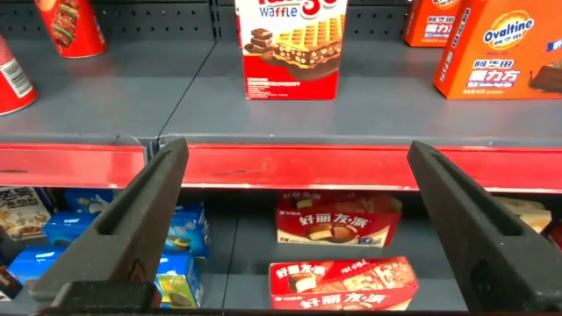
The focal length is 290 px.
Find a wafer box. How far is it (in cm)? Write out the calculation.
Location: (363, 284)
Opposite edges: (270, 283), (417, 283)
Span in pixels = 417 - 270 = 147 px
Physical span ≈ 23.8 cm
Distance from the camera = focal length * physical span / span in pixels = 290 * 23.8 / 147 = 47.0 cm
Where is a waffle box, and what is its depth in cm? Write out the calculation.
Location: (291, 29)
Opposite edges: (242, 50), (342, 50)
Span in pixels = 342 - 242 = 100 px
Physical span ≈ 9.7 cm
Distance from the camera = focal length * physical span / span in pixels = 290 * 9.7 / 100 = 28.1 cm
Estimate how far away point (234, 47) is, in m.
0.444
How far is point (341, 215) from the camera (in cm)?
58.9
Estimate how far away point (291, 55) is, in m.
0.285
